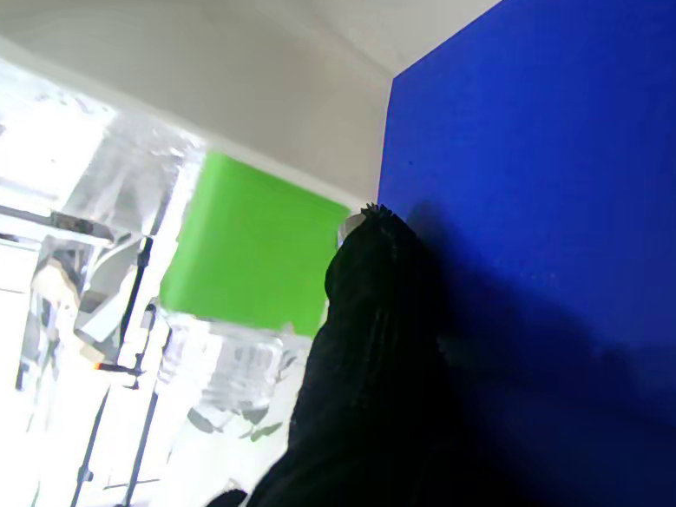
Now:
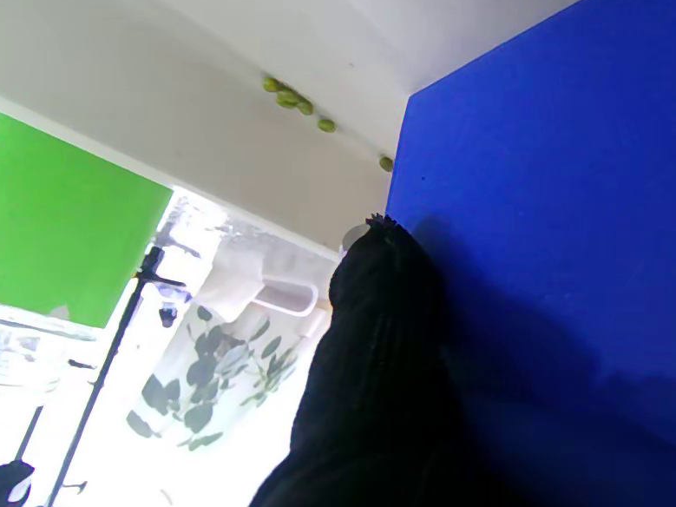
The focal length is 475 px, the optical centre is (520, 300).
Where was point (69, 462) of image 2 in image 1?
[140, 461]
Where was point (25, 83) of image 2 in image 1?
[297, 147]
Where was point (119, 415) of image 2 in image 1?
[180, 414]
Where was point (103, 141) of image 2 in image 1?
[346, 186]
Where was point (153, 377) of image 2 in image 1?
hidden
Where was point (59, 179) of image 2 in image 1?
[275, 215]
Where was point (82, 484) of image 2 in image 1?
[155, 480]
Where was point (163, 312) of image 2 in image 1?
hidden
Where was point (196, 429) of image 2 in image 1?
[255, 421]
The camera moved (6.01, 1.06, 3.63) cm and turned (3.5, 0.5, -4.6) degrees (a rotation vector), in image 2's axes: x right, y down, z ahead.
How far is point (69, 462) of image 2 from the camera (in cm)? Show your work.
Match in image 1: (140, 461)
Lens distortion: too large to triangulate
Estimated depth ≈ 95.7 cm
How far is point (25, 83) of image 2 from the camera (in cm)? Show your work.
Match in image 1: (297, 147)
Lens distortion: too large to triangulate
Estimated depth ≈ 12.3 cm
